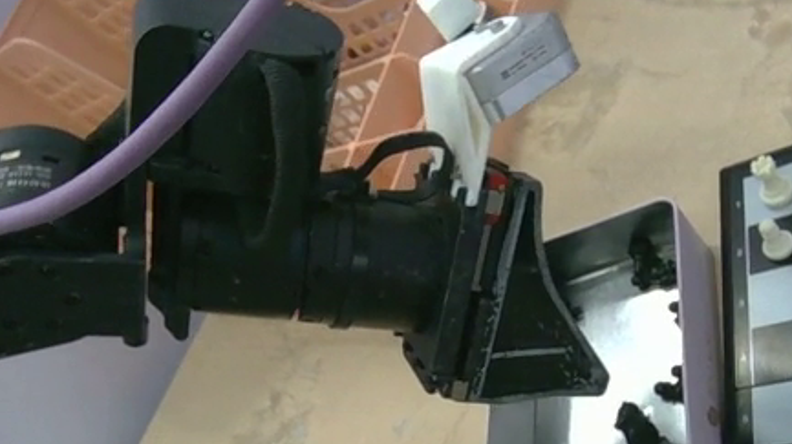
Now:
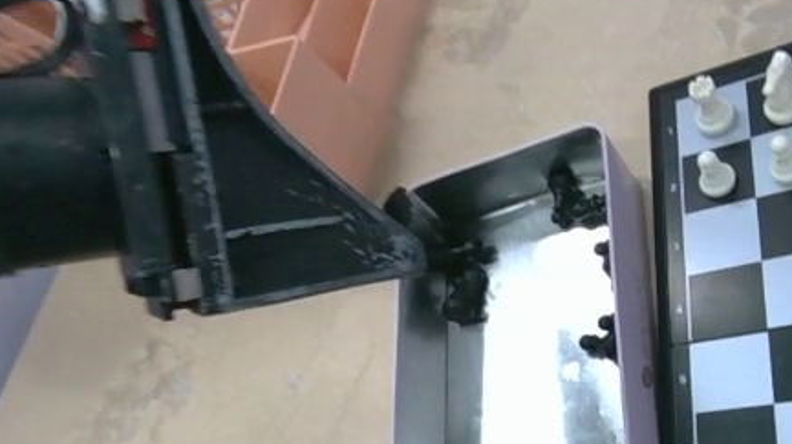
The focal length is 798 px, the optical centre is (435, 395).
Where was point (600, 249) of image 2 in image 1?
[673, 307]
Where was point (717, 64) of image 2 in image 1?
[782, 146]
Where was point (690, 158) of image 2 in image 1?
[754, 227]
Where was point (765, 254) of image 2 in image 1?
out of view
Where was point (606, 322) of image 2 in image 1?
[677, 370]
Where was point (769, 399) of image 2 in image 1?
out of view
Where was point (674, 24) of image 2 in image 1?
[744, 114]
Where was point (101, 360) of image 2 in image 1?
[230, 410]
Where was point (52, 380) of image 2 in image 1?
[186, 428]
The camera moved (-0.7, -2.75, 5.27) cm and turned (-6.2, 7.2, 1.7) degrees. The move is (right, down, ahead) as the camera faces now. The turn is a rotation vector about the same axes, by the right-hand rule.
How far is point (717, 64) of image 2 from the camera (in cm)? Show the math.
Same point in image 1: (782, 146)
Lens distortion: small
With the camera's turn undone = (782, 146) rotated by (6.2, -7.2, -1.7) degrees = (671, 52)
Parallax in x = 671 - 717 = -46 px
Pixels from centre = 671 - 435 = 236 px
Depth = (focal length * move right - pixels from centre * move ahead) / parallax = (798 * (-0.7) - 236 * 5.27) / (-46) = (-558.6 - 1243.72) / (-46) = -1802.32 / (-46) = 39.2 cm
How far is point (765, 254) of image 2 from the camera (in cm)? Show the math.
Same point in image 1: out of view, so can't triangulate
Estimated depth ~ 33.9 cm
